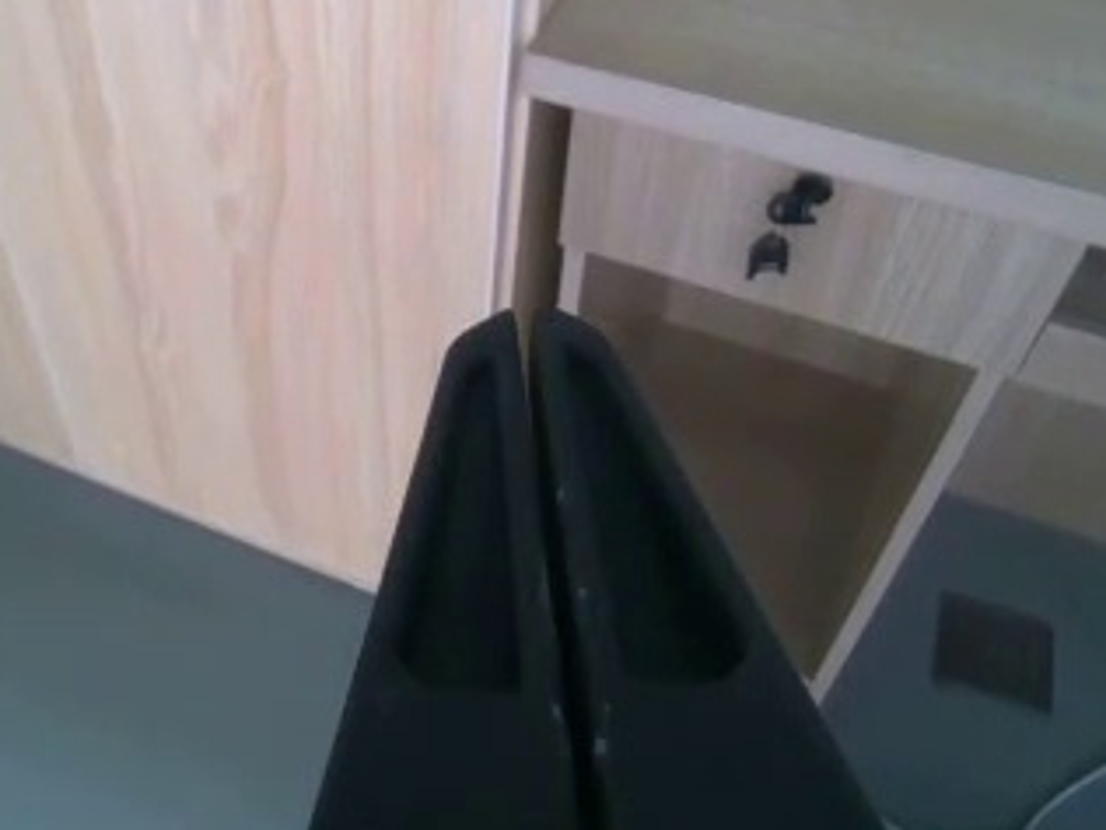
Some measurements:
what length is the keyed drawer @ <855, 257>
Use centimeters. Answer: 27.2
